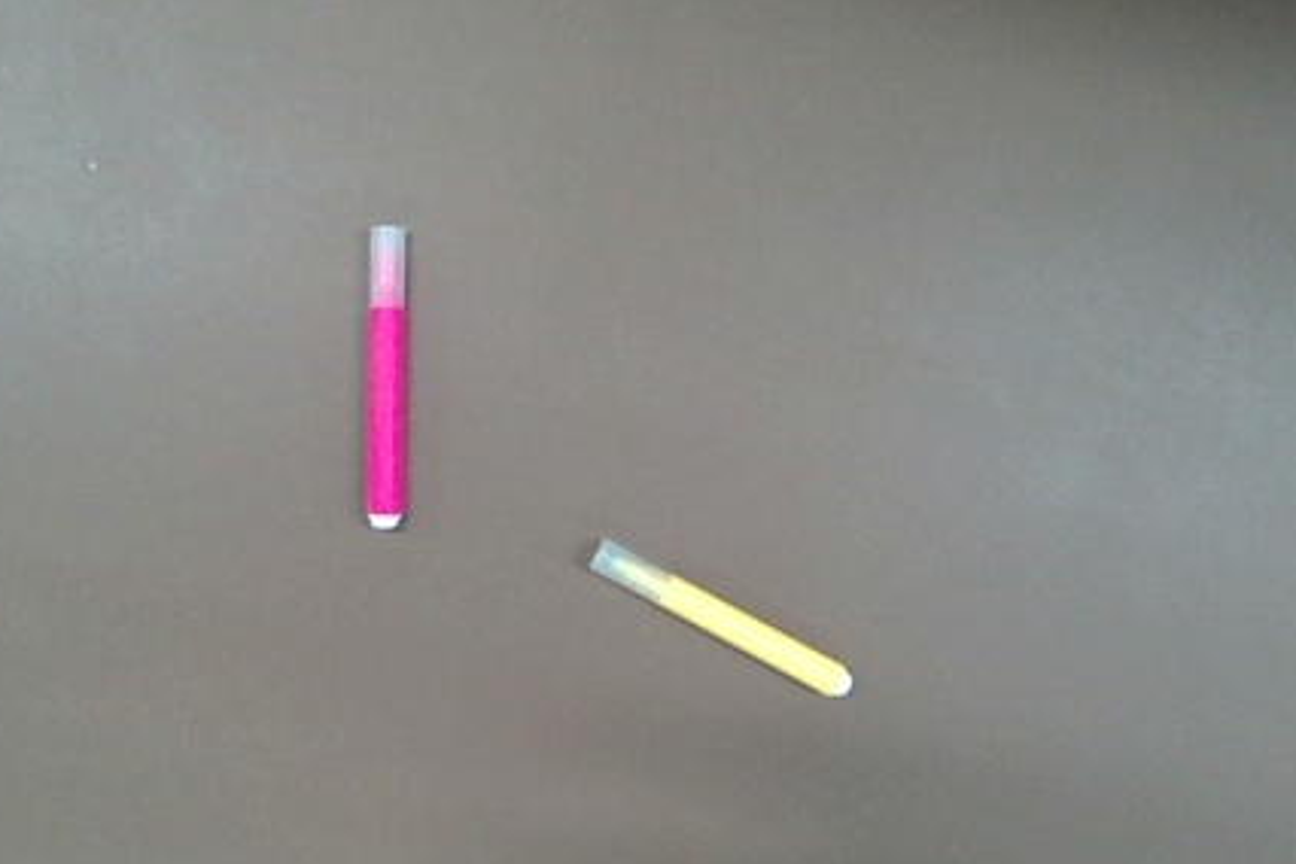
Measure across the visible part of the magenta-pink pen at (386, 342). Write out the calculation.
Actual size: about 13.4 cm
Endpoints: (386, 226), (386, 527)
Apparent size = 527 - 226 = 301 px
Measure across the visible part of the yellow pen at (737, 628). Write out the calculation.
Actual size: about 13.4 cm
Endpoints: (597, 553), (849, 689)
Apparent size = sqrt((849 - 597)^2 + (689 - 553)^2) = 286 px
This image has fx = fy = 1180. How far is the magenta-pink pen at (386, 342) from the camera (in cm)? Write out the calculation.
Depth = focal length * actual size / apparent size = 1180 * 13.4 / 301 = 52.5 cm
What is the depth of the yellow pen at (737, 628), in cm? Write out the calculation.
Depth = focal length * actual size / apparent size = 1180 * 13.4 / 286 = 55.3 cm
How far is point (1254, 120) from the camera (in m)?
0.53
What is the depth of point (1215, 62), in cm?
53.1
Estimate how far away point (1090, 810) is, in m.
0.56
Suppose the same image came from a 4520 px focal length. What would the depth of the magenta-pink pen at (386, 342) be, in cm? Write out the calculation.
Depth = focal length * actual size / apparent size = 4520 * 13.4 / 301 = 201.2 cm
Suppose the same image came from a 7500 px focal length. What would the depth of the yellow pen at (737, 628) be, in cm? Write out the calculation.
Depth = focal length * actual size / apparent size = 7500 * 13.4 / 286 = 351.4 cm
